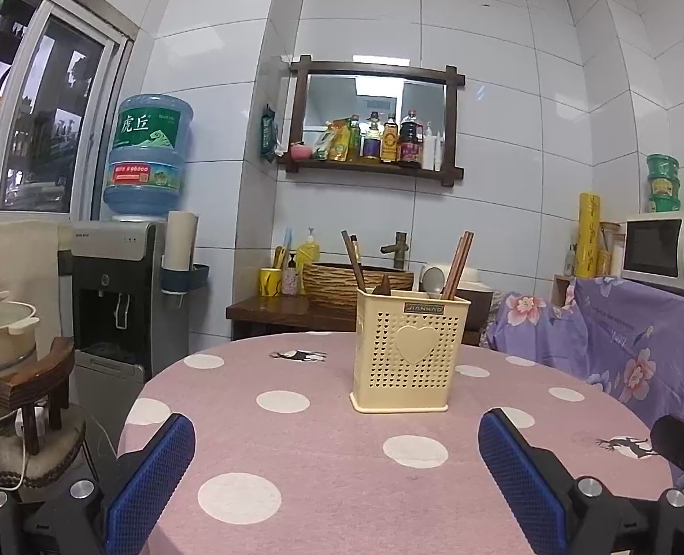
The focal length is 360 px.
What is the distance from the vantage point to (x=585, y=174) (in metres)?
1.365

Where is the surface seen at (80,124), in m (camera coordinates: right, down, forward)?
(-0.886, -0.557, 0.891)

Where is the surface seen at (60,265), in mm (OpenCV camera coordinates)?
(-870, -63, 846)

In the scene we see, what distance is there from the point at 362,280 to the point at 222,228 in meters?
0.794

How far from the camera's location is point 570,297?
1185mm

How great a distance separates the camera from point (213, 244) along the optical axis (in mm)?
1125

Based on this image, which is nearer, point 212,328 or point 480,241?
point 212,328

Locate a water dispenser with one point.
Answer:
(122, 295)

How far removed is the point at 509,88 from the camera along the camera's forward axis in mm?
1369

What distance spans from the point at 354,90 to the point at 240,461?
154.6cm

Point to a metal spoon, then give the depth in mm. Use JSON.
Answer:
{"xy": [432, 278], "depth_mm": 491}

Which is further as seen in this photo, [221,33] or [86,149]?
[221,33]

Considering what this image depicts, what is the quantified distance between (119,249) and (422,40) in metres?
1.545

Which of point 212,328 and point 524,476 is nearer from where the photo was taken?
point 524,476

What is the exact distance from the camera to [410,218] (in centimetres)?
146.3

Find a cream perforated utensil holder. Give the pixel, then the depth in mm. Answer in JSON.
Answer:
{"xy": [411, 350], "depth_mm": 431}

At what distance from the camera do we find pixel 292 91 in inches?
56.76

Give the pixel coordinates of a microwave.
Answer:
(674, 244)

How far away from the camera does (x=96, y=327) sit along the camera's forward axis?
2.998 feet

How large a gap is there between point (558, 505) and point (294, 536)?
8.61 inches

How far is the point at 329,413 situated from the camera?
42.3 centimetres

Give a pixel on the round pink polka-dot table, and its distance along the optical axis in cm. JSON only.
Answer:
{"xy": [336, 503], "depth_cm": 24.9}
